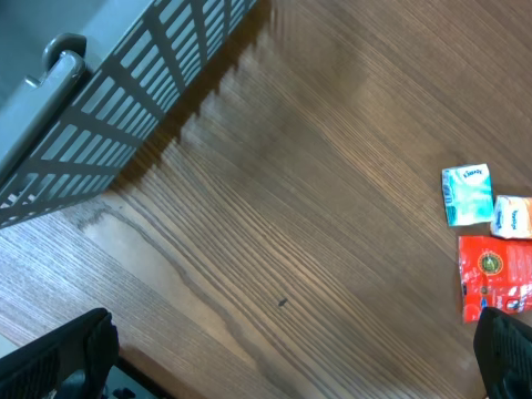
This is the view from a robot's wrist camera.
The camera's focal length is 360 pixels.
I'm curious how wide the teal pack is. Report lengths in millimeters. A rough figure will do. 55 millimeters
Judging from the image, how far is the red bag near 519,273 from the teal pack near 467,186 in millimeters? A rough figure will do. 129 millimeters
